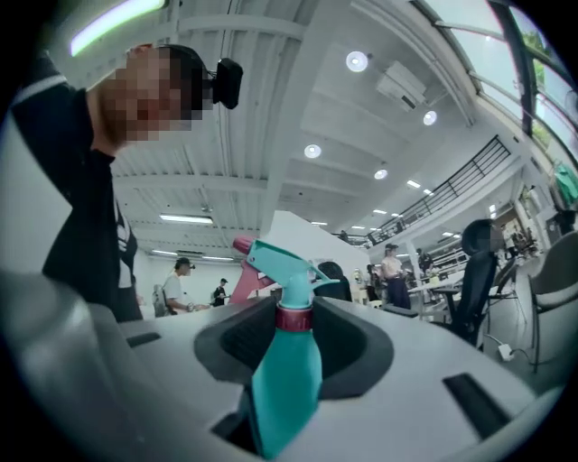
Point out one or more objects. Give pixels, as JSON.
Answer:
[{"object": "red collar", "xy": [293, 318]}]

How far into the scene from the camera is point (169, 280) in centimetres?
126.3

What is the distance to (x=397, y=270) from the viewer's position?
216.9 cm
